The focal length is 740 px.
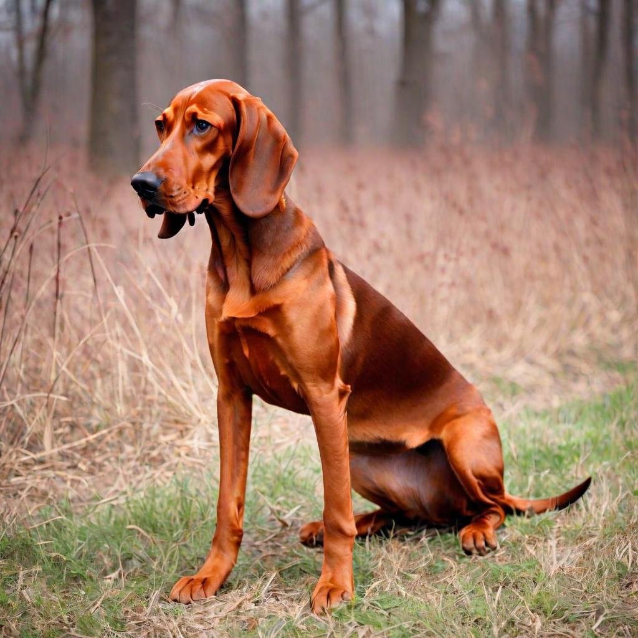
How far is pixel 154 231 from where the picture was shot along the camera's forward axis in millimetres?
5809

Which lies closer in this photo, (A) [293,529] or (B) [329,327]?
(B) [329,327]

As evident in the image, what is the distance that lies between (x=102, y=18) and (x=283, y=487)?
22.4 ft

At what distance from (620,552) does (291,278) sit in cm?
159

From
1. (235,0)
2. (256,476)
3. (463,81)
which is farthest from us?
(463,81)

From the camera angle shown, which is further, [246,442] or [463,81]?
[463,81]

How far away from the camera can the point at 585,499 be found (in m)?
3.31

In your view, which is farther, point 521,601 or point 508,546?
point 508,546

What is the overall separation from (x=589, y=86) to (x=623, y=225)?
16020 mm

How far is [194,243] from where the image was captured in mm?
5691

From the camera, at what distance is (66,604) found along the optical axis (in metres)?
2.59

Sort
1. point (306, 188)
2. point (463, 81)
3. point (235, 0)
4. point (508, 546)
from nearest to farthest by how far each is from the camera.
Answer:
point (508, 546), point (306, 188), point (235, 0), point (463, 81)

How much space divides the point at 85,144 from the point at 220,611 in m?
8.73

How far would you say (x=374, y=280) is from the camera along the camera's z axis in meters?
5.92

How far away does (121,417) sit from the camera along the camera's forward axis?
4098 millimetres

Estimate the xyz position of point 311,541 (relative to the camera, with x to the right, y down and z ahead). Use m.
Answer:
(-0.03, 0.94, 3.12)

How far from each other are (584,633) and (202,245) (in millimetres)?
4271

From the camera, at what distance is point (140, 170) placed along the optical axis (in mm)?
2219

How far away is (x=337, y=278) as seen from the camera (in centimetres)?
273

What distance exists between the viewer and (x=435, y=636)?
2.38 metres

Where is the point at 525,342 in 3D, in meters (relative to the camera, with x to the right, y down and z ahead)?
(1.66, 0.19, 5.92)

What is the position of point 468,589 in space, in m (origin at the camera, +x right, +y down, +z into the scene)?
(0.54, 0.97, 2.65)

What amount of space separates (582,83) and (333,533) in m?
23.4
